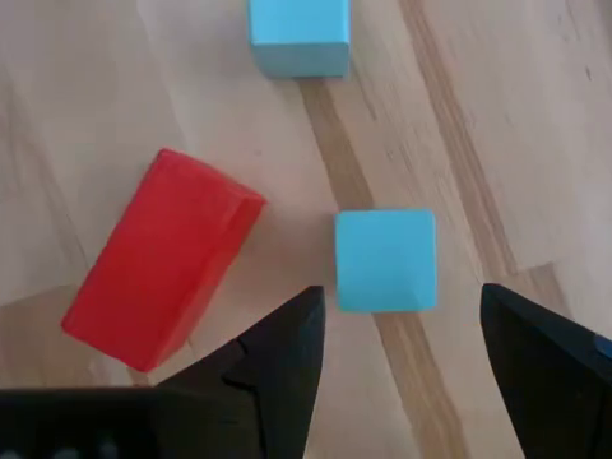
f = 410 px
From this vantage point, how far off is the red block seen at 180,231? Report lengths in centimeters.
11.8

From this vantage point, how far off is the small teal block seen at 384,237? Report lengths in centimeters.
12.2

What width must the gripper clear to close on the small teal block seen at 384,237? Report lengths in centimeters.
2.9

